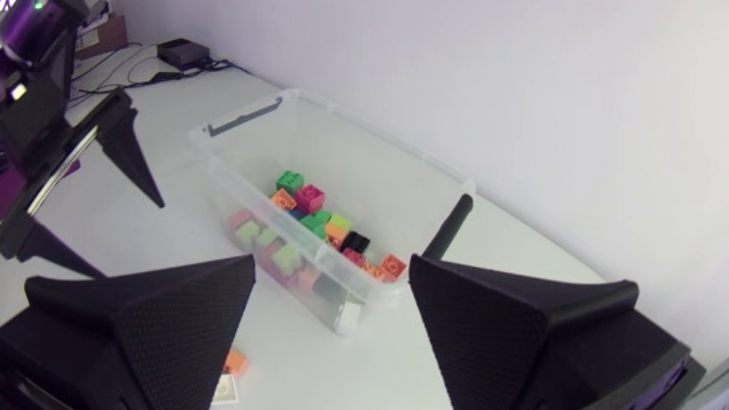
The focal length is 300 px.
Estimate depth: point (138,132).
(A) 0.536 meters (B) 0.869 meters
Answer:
A
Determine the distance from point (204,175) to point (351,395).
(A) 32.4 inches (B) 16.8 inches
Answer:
B
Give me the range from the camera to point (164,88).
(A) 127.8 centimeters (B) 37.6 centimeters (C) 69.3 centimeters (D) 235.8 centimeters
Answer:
C
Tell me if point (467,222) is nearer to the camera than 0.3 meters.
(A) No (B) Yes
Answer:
A
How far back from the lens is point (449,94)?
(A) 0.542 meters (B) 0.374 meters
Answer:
A
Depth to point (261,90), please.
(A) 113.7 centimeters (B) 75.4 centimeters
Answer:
B
